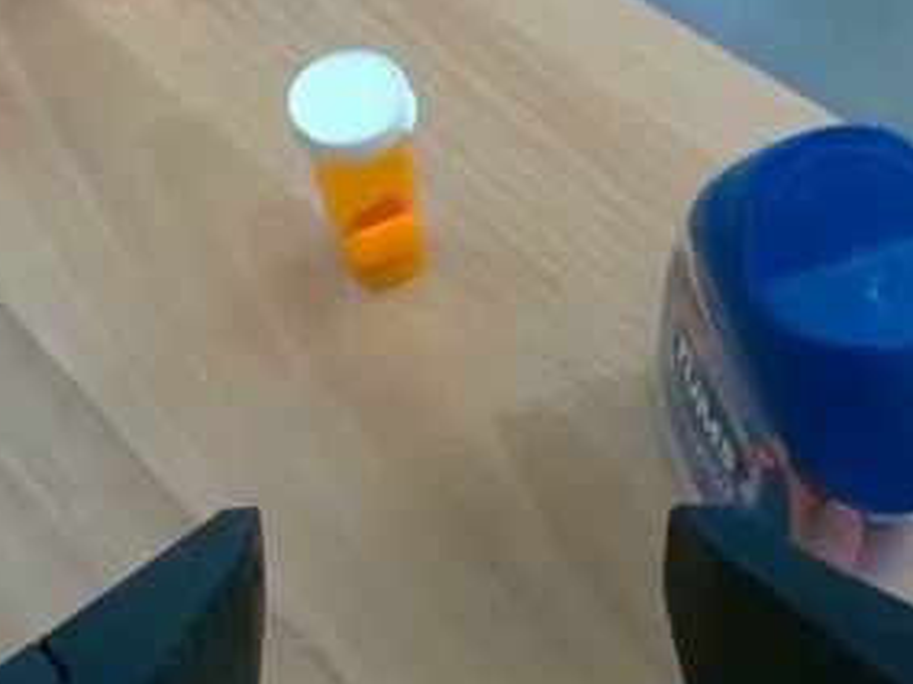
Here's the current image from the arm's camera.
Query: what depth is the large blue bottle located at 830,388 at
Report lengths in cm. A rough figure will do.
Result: ~16 cm
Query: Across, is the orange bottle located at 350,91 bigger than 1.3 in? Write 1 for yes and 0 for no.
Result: 0
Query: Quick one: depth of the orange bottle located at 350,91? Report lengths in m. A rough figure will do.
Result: ~0.22 m
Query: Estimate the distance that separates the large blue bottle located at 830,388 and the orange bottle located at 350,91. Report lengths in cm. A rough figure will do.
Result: ~12 cm
